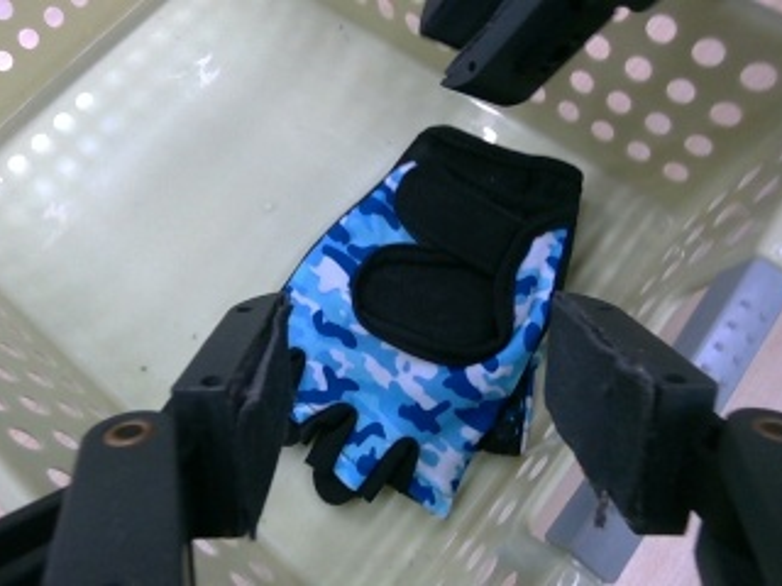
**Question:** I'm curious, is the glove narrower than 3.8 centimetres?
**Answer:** nope

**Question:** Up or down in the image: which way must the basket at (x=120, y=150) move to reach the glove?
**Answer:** down

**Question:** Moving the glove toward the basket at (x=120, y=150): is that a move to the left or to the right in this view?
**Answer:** left

